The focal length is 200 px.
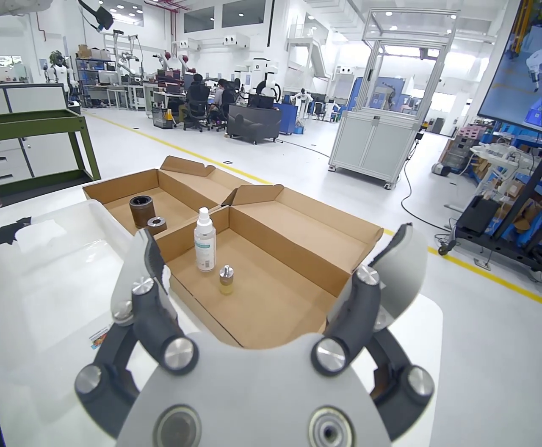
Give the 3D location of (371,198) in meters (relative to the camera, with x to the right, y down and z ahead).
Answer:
(1.197, -0.175, 2.254)

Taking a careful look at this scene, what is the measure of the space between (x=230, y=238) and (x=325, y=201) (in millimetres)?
1701

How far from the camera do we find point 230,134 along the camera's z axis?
3.741 m

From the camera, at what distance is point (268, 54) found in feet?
18.527

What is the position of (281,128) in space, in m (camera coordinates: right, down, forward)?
(0.357, -1.883, 4.469)

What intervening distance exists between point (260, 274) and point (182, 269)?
0.520 feet

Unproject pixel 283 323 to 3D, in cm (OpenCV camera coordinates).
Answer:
(3.1, 18.5, 33.8)

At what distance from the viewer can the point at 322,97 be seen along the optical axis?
18.894 ft

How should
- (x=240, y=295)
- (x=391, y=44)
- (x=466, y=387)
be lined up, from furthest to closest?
(x=391, y=44) → (x=466, y=387) → (x=240, y=295)

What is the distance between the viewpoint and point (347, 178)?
270.4 cm

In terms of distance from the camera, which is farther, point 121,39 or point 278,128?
point 121,39

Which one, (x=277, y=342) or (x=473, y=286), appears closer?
(x=277, y=342)

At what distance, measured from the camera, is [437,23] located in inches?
67.64

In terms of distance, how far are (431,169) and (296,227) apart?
4.403m

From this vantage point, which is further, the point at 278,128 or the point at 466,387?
the point at 278,128

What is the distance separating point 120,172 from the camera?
2020 mm

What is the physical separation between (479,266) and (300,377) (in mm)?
2145

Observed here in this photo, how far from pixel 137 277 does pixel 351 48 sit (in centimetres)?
716.2

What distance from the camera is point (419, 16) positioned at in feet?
5.528

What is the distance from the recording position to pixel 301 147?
3.801 metres

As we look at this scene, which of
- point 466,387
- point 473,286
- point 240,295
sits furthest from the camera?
point 473,286

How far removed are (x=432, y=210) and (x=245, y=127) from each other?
2999mm

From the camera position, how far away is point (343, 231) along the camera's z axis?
0.556 meters
